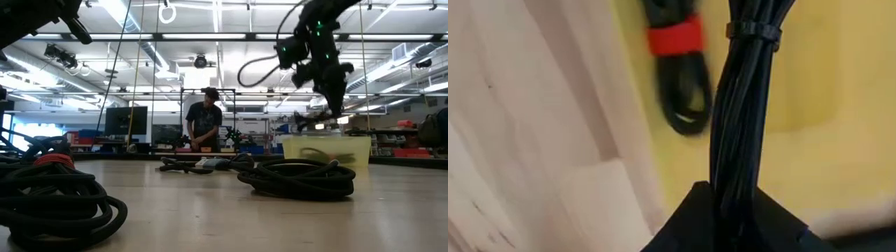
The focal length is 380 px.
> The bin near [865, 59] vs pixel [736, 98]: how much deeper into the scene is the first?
around 143 millimetres
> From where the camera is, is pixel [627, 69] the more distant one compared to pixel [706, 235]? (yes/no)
yes
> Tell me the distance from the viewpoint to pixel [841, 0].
around 213 millimetres
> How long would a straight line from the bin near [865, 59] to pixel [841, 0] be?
around 43 millimetres
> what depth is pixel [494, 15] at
around 208 millimetres
